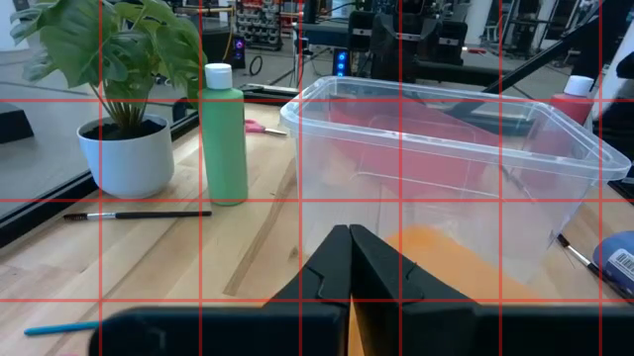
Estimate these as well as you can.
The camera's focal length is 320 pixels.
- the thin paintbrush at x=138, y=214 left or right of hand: Left
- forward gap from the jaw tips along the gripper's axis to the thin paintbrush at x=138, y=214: 9.3 inches
